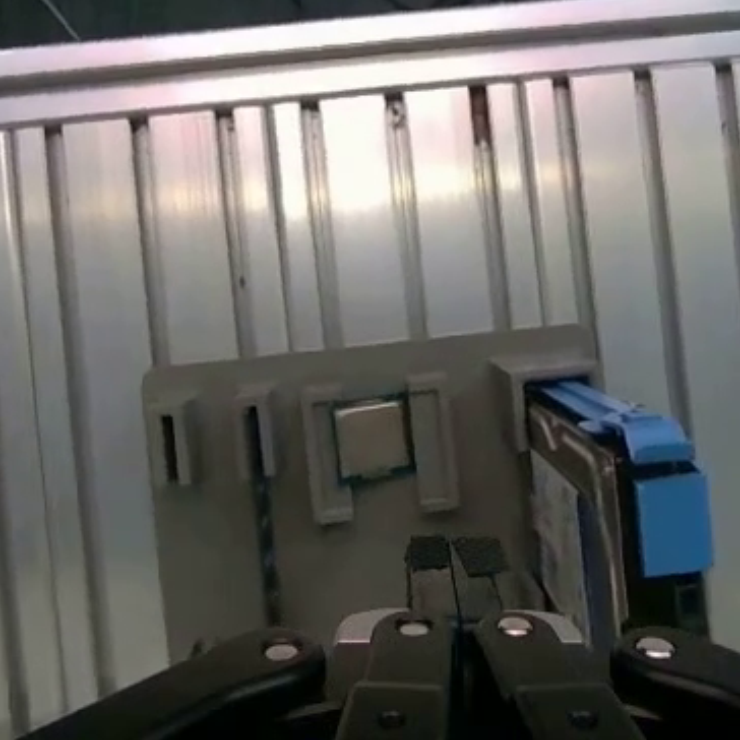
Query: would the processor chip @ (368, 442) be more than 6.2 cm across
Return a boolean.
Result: False
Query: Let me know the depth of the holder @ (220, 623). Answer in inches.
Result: 14.2
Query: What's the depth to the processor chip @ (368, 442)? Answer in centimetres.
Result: 35.8
